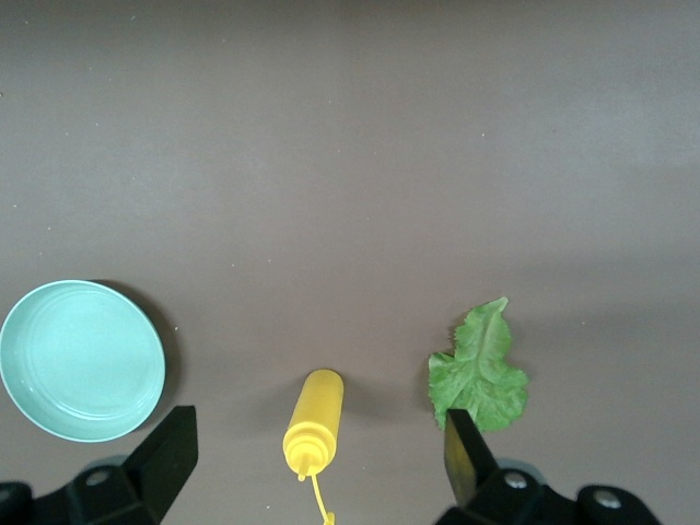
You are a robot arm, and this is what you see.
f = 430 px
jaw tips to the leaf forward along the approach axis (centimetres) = 31.1
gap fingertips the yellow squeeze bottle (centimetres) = 22.0
